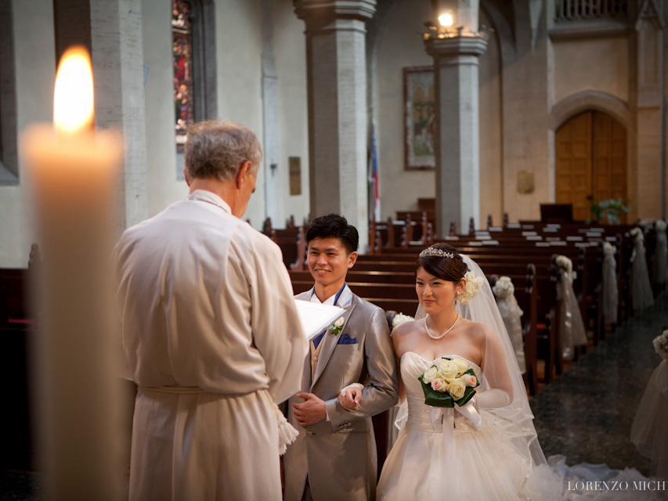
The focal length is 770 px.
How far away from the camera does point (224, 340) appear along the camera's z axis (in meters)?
1.73

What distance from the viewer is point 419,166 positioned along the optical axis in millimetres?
19209

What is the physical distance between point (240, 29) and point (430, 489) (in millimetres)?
13462

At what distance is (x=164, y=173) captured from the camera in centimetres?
1310

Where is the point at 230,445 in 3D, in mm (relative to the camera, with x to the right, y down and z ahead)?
(-237, 447, 1763)

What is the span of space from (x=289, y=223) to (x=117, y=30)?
31.4 feet

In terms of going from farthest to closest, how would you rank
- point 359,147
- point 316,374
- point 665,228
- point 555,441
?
point 665,228 > point 359,147 > point 555,441 > point 316,374

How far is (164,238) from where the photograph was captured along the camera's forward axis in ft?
5.73

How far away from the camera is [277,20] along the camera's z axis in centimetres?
1612

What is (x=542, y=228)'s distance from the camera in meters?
12.9

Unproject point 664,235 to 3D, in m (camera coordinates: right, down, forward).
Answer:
(4.98, -0.23, 11.58)

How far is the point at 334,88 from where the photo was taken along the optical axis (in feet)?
29.4

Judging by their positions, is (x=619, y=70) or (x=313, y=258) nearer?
(x=313, y=258)

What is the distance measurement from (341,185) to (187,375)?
7411 millimetres

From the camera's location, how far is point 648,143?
16783 mm

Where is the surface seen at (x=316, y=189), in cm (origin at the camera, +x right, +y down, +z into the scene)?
(-21, -74, 925)

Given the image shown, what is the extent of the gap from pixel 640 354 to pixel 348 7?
193 inches

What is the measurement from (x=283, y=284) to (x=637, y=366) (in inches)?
238

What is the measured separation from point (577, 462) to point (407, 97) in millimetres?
15361

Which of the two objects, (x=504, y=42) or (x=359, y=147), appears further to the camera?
(x=504, y=42)

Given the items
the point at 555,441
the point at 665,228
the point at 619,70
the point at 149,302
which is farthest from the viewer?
the point at 619,70

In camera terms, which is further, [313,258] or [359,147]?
[359,147]

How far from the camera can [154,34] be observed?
12797 millimetres
